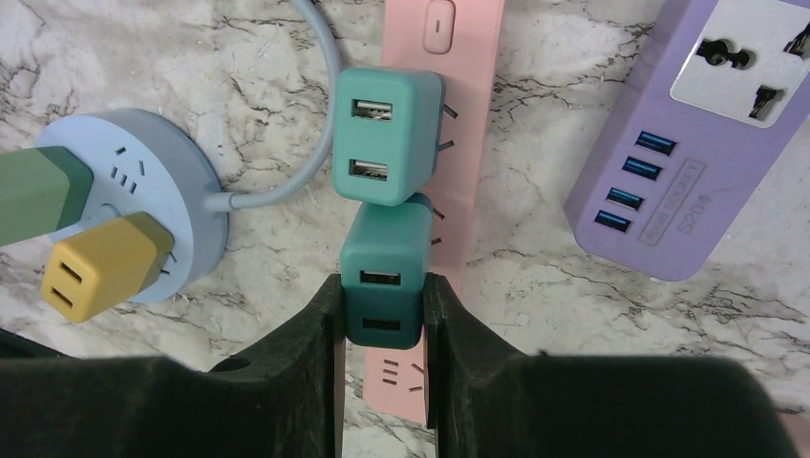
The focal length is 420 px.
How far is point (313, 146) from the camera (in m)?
0.209
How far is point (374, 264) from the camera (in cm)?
12.4
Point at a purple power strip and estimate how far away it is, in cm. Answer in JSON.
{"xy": [669, 172], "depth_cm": 14.5}
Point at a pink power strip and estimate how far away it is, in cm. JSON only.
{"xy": [473, 38], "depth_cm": 14.8}
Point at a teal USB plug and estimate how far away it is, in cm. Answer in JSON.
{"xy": [384, 267], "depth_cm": 12.4}
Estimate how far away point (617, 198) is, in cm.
15.3
